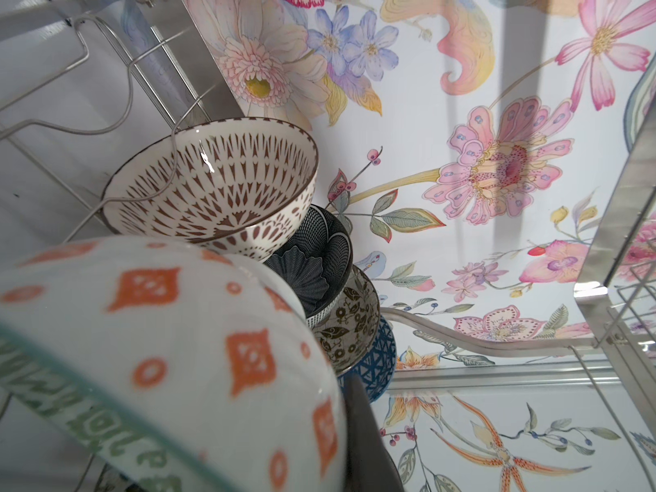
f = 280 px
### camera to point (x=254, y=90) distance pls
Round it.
26 cm

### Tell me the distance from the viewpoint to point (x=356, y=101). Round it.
27 cm

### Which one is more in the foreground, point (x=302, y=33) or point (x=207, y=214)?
Point (x=207, y=214)

